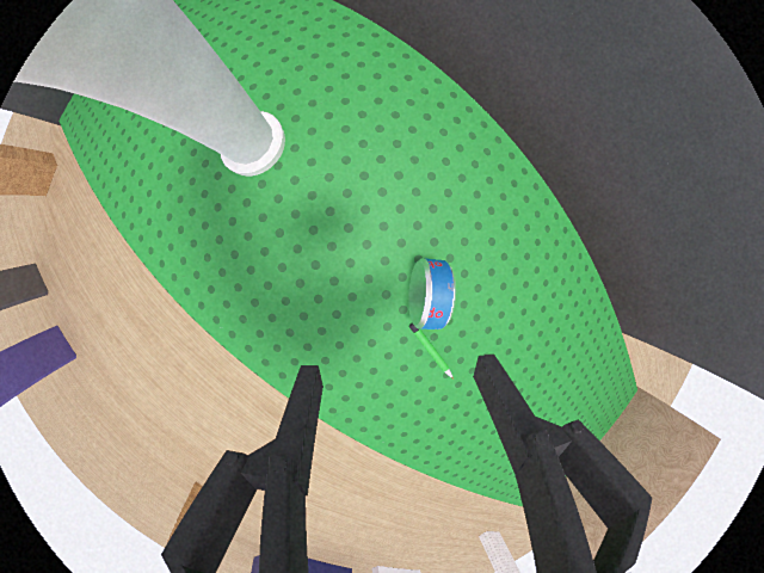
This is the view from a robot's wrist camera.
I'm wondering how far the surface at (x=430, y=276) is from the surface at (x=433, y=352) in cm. 14.1
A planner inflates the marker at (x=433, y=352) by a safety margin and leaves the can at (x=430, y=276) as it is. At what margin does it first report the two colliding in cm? 1.7
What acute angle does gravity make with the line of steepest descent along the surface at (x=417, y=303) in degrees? 0
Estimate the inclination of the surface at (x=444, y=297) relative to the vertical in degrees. 83
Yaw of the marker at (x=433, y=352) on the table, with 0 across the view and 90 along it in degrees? 53
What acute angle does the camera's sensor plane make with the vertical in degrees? 77
